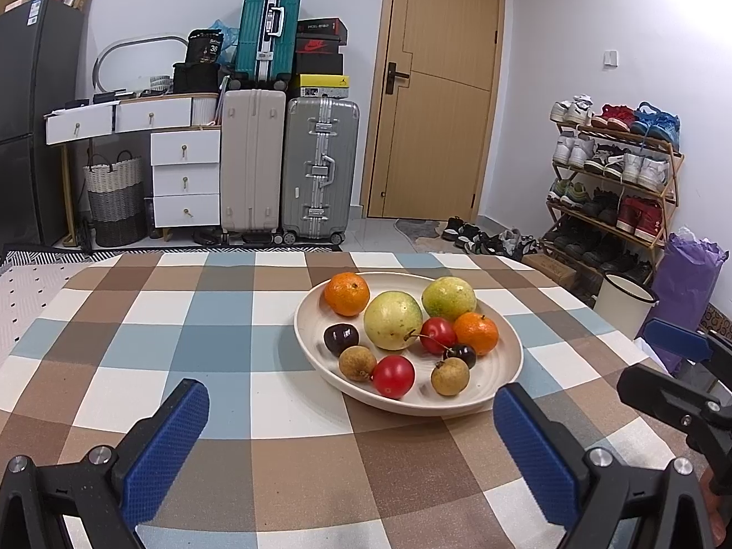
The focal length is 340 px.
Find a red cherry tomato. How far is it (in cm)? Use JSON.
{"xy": [394, 372], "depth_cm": 29.1}
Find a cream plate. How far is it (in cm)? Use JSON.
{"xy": [499, 367], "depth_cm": 34.1}
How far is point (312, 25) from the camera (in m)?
1.678
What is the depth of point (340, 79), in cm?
181.6
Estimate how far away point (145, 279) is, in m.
0.450
